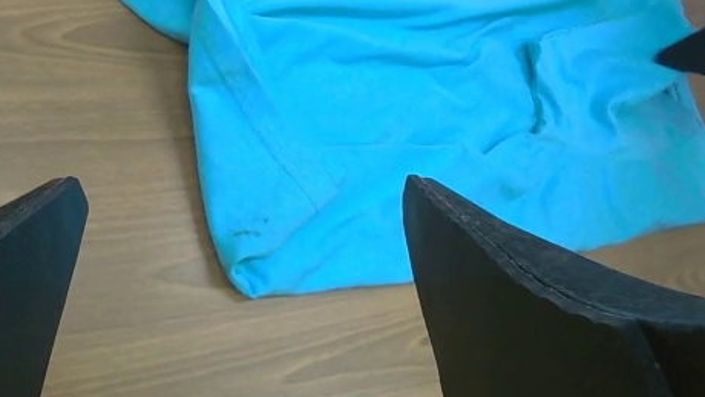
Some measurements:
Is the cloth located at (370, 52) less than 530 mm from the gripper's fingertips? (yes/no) Yes
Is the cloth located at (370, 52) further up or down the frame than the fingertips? Up
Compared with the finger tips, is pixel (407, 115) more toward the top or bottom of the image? Top
